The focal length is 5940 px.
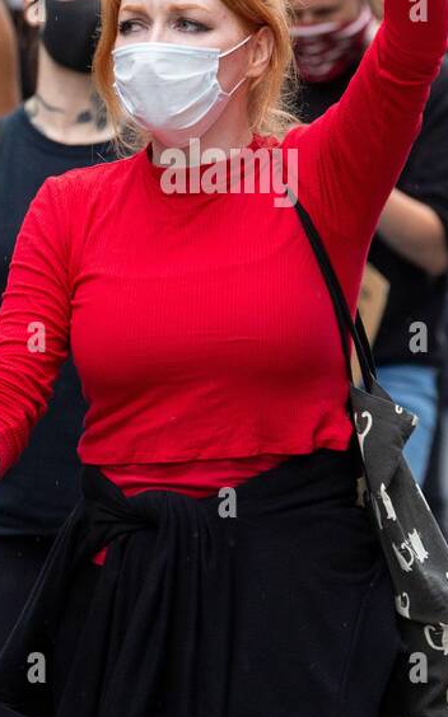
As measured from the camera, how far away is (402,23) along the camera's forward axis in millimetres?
7441

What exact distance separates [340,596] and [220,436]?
26cm

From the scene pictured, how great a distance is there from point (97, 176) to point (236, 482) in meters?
0.59

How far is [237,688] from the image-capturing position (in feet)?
24.3

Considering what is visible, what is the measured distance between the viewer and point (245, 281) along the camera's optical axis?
294 inches

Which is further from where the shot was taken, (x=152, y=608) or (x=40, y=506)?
(x=40, y=506)

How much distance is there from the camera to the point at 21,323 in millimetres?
7664

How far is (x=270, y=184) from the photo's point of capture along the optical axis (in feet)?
25.2

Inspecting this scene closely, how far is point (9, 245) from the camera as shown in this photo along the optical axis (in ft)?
32.1

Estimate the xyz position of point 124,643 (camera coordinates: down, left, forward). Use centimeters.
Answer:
(36, 13, 746)

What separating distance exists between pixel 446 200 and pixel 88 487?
409cm

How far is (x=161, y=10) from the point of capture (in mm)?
7641

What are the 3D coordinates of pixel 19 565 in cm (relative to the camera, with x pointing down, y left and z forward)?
(34, 34, 982)

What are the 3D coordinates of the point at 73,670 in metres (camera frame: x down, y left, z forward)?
(0.40, 0.19, 7.58)

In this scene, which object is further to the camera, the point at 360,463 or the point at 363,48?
the point at 363,48

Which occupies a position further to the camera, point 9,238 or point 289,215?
point 9,238

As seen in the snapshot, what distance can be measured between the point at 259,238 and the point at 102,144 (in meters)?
2.40

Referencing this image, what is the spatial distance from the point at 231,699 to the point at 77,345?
1.70 ft

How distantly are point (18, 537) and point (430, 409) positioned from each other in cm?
280

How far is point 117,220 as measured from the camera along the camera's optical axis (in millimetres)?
7726

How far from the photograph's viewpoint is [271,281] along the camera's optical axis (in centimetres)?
748
